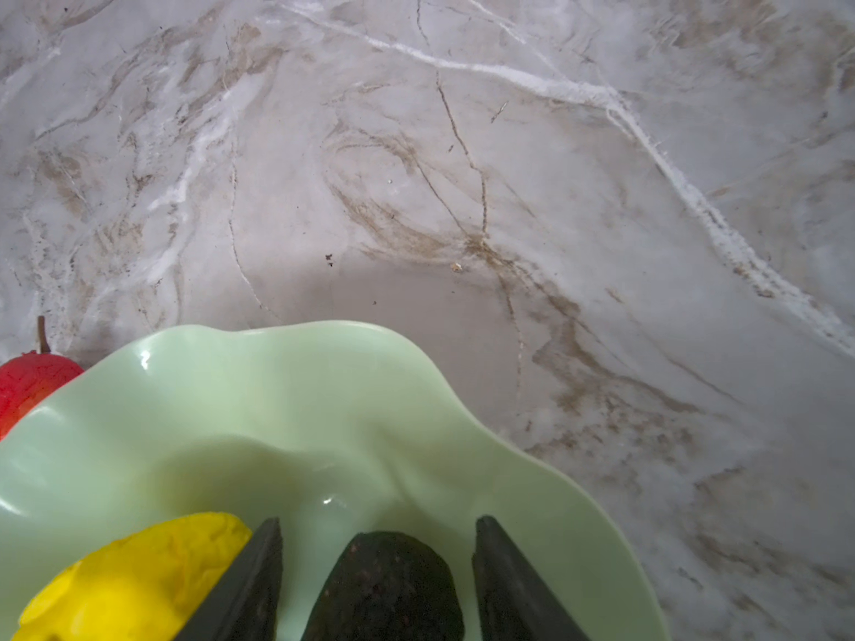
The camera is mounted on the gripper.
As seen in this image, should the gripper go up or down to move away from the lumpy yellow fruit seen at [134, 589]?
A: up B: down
A
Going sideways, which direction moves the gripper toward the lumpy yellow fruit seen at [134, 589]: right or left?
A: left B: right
A
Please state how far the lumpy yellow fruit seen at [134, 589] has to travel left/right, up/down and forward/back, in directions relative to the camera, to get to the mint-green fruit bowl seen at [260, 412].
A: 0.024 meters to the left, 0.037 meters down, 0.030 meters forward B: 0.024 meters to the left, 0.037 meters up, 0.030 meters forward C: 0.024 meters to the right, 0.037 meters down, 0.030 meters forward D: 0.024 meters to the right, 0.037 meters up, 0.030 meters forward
D
